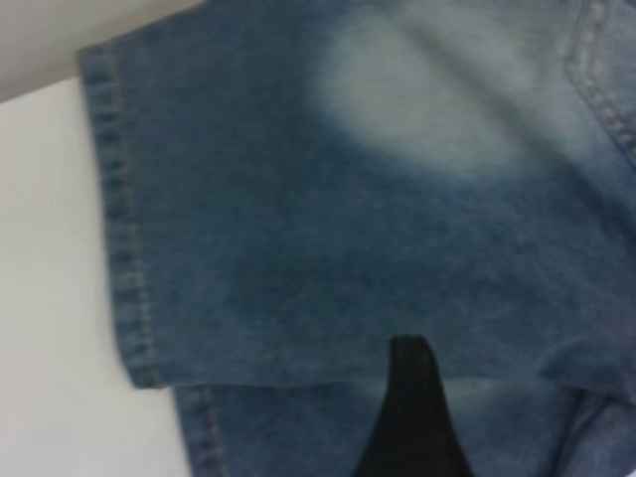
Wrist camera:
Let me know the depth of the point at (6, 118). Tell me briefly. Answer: 32.6 cm or so.
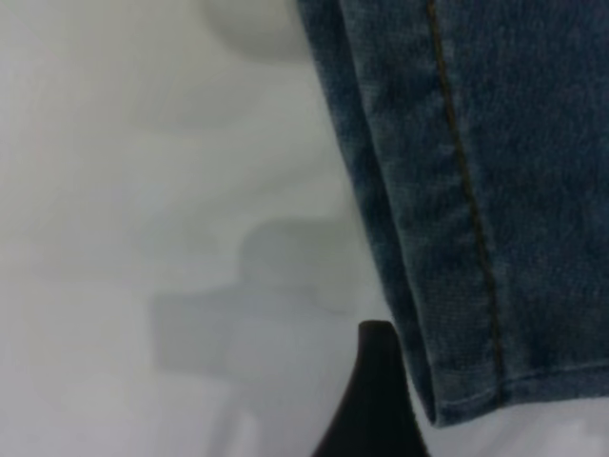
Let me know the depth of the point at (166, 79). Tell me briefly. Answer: 13.6 cm or so.
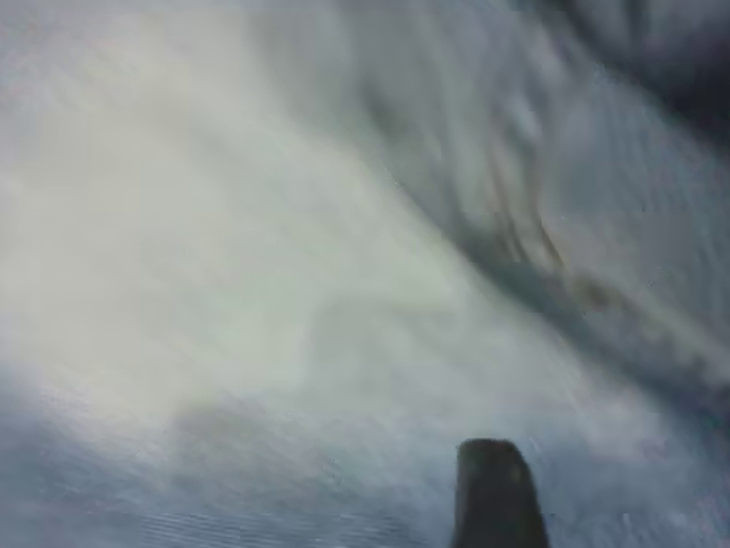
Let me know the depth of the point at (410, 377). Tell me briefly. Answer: 19.4 cm or so.
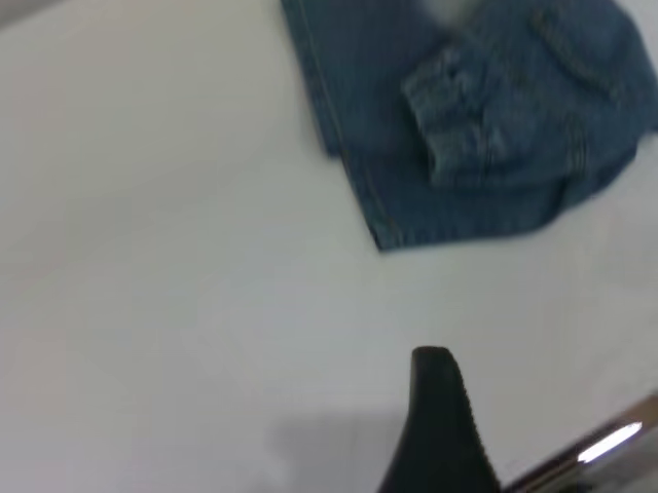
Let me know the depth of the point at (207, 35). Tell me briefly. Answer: 58.5 cm or so.
